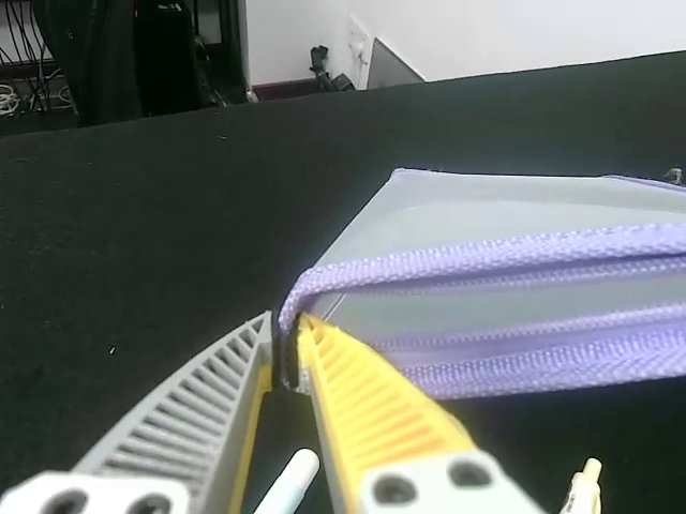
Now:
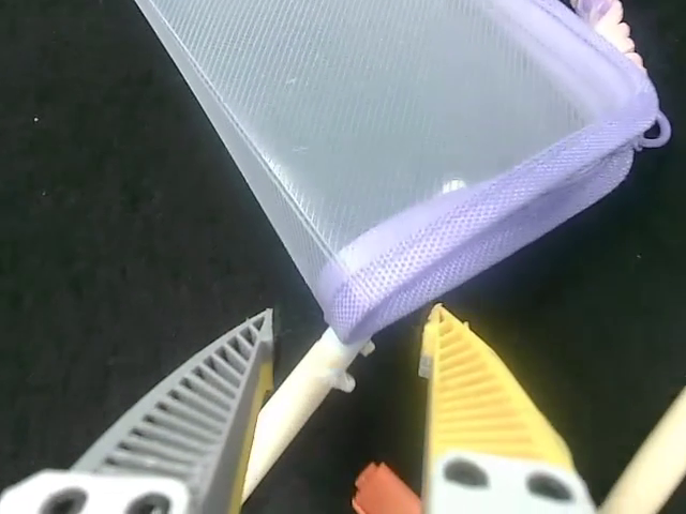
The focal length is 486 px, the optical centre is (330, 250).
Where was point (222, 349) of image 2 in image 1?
on the gripper
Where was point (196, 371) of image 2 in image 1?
on the gripper
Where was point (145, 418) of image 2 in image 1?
on the gripper
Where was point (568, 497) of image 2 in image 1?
on the gripper
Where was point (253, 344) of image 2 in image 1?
on the gripper
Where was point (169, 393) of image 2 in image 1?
on the gripper
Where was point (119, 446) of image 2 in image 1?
on the gripper
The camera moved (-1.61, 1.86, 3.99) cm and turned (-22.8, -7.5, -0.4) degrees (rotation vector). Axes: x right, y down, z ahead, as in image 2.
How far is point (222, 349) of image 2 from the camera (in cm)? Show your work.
In image 1: it moves with the camera, so can't triangulate
Depth by eye ≈ 11.3 cm
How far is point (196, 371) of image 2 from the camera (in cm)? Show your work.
In image 1: it moves with the camera, so can't triangulate
Depth by eye ≈ 10.6 cm
